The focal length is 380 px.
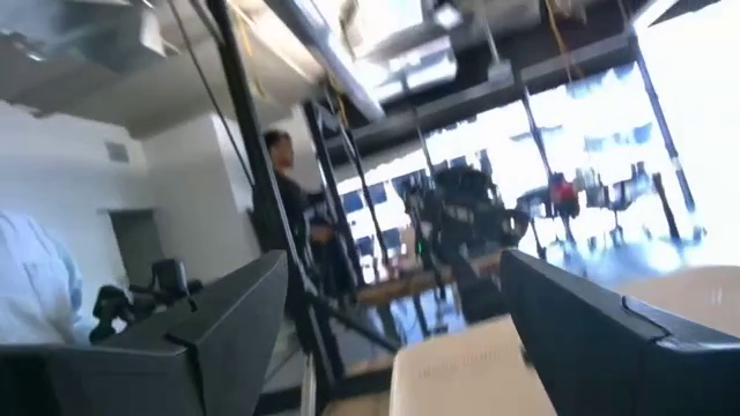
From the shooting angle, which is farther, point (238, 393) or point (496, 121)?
point (496, 121)

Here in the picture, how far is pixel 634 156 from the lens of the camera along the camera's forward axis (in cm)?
345.1

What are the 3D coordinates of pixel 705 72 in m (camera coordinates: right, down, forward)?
(3.000, -1.214, 3.311)

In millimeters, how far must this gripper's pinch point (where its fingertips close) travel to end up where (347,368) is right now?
867

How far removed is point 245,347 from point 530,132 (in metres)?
4.015

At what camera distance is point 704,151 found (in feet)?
10.852

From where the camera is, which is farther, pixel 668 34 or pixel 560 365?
pixel 668 34

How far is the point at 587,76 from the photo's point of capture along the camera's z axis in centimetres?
354.5

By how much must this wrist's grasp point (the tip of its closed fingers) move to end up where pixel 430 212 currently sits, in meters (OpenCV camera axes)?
(0.089, -0.013, 0.499)

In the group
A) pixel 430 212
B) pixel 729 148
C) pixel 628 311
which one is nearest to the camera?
pixel 628 311

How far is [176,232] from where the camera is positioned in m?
3.686

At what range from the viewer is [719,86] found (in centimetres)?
328.0

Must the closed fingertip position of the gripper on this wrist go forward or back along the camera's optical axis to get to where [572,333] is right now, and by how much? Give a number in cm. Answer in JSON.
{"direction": "back", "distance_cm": 3.3}

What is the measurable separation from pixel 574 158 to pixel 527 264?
401.5cm

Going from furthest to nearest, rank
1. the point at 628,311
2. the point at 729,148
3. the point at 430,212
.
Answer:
1. the point at 729,148
2. the point at 430,212
3. the point at 628,311

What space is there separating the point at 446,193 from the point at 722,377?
57.3 centimetres

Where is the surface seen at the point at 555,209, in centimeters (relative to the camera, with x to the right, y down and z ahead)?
(175.2, 1.2, 351.2)

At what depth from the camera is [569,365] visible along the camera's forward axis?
7.7cm

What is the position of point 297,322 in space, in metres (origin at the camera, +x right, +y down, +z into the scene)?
(-0.151, 0.244, 0.799)

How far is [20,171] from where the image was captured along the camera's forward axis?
115.77 inches

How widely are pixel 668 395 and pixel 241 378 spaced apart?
0.073 meters

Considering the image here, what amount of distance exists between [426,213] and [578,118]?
363.7cm

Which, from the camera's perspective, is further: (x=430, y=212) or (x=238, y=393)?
(x=430, y=212)

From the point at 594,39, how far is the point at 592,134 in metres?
0.894

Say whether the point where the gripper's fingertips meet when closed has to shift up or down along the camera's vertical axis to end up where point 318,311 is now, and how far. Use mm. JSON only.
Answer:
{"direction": "down", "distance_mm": 203}

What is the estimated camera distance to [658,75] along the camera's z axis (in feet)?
11.159

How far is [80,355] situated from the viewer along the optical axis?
3.7 centimetres
